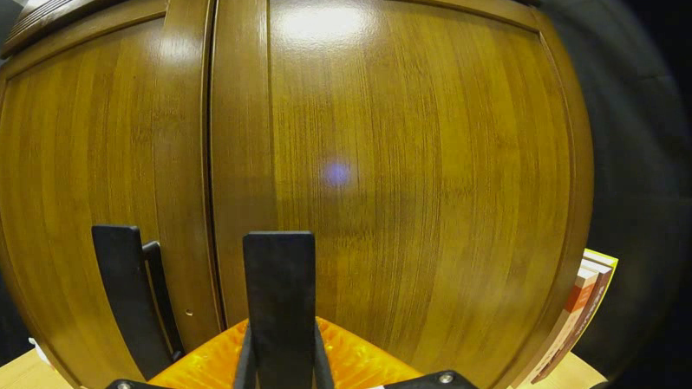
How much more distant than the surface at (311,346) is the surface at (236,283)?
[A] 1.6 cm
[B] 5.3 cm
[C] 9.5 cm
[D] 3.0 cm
[D] 3.0 cm
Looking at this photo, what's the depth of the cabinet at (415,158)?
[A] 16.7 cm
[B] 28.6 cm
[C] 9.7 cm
[A] 16.7 cm
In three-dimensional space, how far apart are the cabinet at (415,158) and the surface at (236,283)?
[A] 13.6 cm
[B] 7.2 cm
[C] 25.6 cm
[A] 13.6 cm
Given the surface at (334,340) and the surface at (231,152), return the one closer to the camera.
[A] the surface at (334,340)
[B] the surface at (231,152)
[A] the surface at (334,340)
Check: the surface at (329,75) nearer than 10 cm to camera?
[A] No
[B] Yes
[A] No
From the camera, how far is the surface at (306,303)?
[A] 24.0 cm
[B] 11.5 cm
[B] 11.5 cm
